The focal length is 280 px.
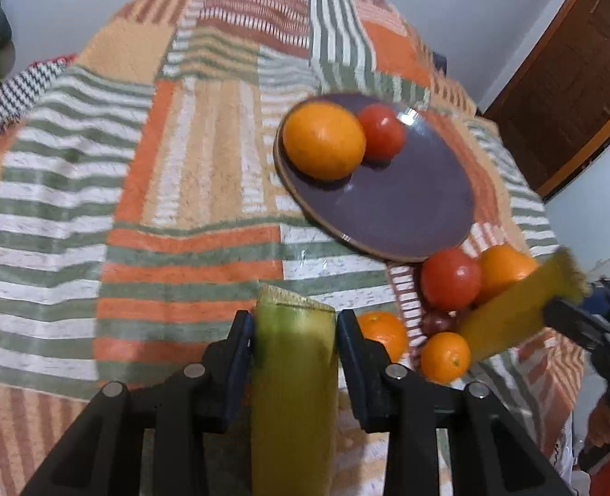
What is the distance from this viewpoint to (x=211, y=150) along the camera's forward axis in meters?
0.211

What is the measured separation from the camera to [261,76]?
289 mm

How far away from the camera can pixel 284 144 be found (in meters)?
0.202

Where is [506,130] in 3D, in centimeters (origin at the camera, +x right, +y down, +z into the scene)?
(151.0, -87.3, 156.3)

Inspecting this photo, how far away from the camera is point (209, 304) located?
6.14 inches

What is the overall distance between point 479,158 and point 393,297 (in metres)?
0.249

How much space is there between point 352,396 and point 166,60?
0.358 m

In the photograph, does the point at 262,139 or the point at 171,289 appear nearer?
the point at 171,289

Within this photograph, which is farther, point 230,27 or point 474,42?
point 474,42

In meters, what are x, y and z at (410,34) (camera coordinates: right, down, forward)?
(0.234, -0.465, 0.453)

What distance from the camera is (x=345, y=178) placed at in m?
0.228

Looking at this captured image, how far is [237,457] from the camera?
113 millimetres

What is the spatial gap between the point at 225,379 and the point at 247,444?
7.6 centimetres

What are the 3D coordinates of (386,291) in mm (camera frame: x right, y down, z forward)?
(56, 30, 186)

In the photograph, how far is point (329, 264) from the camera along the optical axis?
0.186 metres

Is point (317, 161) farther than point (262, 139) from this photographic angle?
No

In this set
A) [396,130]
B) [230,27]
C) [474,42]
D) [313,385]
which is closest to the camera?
[313,385]

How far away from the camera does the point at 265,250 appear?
0.175 m

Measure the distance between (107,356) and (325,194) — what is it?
0.186m

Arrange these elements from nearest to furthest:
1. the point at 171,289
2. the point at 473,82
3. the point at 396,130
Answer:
the point at 171,289, the point at 396,130, the point at 473,82

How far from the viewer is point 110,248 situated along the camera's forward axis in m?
0.150

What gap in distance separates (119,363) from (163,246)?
80mm

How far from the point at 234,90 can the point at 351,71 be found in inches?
8.47
